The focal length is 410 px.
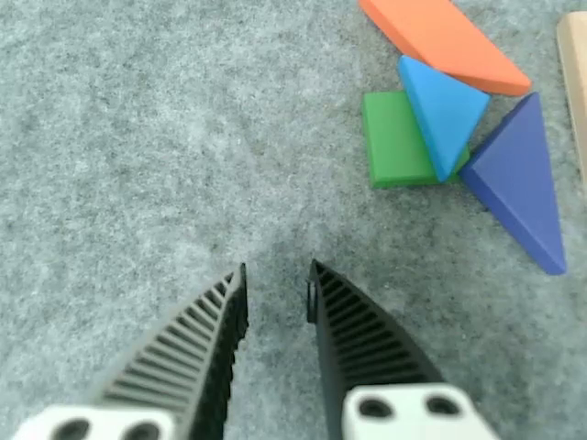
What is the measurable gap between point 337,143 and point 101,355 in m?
0.112

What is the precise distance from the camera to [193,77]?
16.5 cm

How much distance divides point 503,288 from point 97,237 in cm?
14.4

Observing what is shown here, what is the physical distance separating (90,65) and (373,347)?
0.156 meters

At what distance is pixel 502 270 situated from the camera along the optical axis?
0.465 ft

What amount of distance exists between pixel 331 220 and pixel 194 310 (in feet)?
0.201

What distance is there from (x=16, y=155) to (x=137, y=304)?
0.079 m

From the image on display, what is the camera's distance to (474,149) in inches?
6.04

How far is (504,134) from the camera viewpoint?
14.5 centimetres

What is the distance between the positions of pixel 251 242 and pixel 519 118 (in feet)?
0.341

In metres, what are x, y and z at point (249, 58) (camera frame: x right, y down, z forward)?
(-0.017, -0.068, 0.165)

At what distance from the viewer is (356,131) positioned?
0.155 metres

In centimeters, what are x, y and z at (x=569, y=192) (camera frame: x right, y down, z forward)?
(9.9, -1.3, 14.8)

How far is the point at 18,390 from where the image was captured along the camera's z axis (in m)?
0.142

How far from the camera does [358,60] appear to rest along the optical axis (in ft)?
0.530

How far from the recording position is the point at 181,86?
164 mm

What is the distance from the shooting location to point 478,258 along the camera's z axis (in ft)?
0.469

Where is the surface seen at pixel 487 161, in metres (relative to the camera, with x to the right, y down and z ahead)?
(0.067, -0.023, 0.143)
